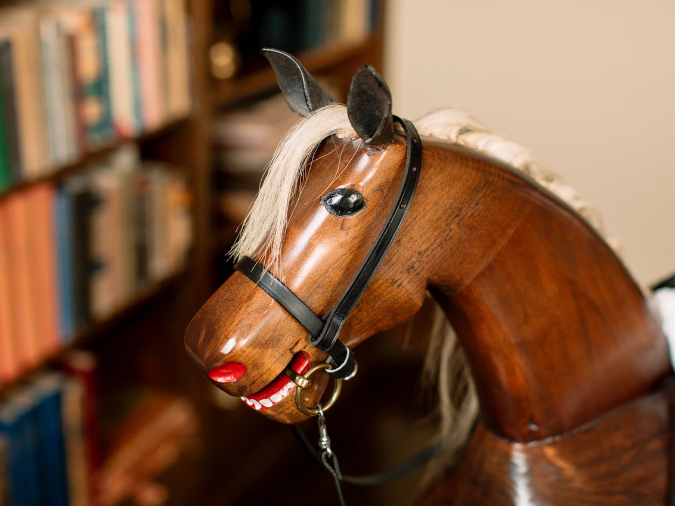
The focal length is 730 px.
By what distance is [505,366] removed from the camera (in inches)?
31.2

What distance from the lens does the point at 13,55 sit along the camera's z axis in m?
1.15

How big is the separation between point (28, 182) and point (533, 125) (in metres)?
1.37

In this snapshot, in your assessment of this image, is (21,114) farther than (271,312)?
Yes

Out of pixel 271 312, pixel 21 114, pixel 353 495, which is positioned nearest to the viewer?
pixel 271 312

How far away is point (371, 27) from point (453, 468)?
161cm

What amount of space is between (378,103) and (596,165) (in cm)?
154

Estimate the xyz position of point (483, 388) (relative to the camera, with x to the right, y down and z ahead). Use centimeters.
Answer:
(17, 15, 83)

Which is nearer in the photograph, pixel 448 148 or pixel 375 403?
pixel 448 148

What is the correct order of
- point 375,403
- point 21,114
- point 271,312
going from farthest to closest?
point 375,403 > point 21,114 > point 271,312

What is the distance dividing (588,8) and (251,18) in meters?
0.90

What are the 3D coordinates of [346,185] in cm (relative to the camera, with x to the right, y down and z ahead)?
(1, -6, 66)

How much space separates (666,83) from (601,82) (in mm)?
163

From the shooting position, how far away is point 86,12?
1.25m

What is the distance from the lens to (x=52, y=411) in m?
1.37

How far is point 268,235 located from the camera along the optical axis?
0.68 metres

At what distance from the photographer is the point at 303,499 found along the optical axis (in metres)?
1.98

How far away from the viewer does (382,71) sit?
7.39ft

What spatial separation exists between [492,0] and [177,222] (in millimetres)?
1075

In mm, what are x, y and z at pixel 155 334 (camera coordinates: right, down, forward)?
(-439, 197, 1766)

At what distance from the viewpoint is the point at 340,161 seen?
669 millimetres

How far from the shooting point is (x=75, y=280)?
1372 millimetres

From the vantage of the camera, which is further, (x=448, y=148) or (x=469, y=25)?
(x=469, y=25)
